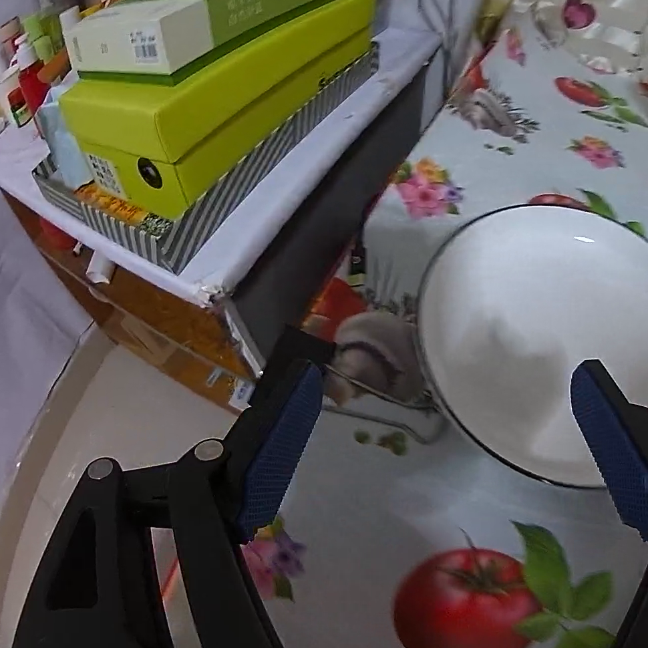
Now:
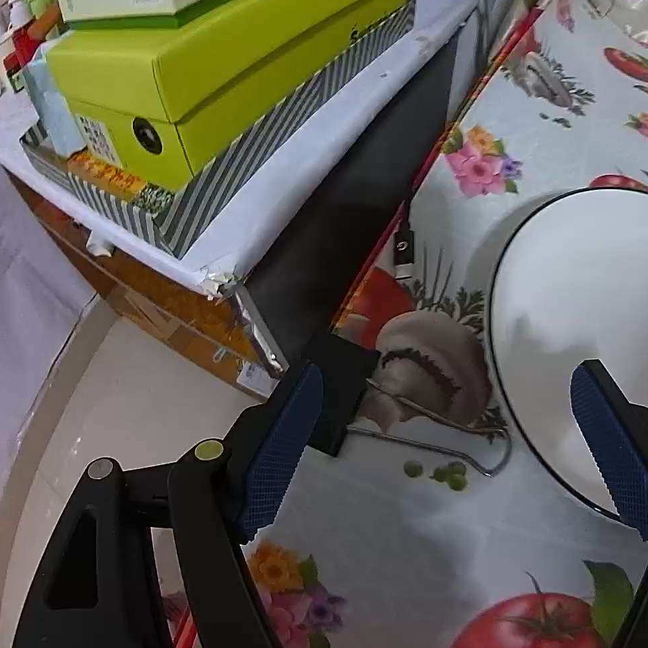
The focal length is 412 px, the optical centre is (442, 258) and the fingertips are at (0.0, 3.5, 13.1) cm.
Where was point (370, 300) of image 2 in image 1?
[330, 303]
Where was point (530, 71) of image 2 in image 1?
[477, 106]
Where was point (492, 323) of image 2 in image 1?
[430, 321]
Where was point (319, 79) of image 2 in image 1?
[292, 123]
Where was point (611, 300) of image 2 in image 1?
[539, 301]
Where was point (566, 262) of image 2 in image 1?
[495, 269]
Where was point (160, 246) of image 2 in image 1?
[161, 263]
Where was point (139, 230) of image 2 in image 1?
[143, 250]
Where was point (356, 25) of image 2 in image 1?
[323, 73]
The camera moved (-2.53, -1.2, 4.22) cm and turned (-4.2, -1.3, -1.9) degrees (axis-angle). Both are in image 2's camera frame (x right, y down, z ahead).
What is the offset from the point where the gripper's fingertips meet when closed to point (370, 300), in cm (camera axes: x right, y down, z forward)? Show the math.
Same point in image 1: (330, 303)
Lens distortion: too large to triangulate
Estimated depth ~ 18.7 cm
Right of the camera = (x - centre x) * depth / focal length = (370 - 442) * 18.7 / 412 = -3.3 cm
Down from the camera = (y - centre y) * depth / focal length = (300 - 258) * 18.7 / 412 = 1.9 cm
Offset = (right, down, depth) - fingertips = (-3.3, 1.9, 18.7) - (0.0, 3.5, 13.1) = (-3.3, -1.6, 5.6) cm
Would closing now pinch that exact spot? no
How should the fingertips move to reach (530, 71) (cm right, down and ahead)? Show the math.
Same point in image 1: (477, 106)
Lens distortion: too large to triangulate
Estimated depth ~ 30.2 cm
Right of the camera ~ 7.0 cm
Down from the camera ~ -15.1 cm
Offset = (right, down, depth) - fingertips = (7.0, -15.1, 30.2) - (0.0, 3.5, 13.1) = (7.0, -18.6, 17.1) cm
Would closing now pinch that exact spot? no
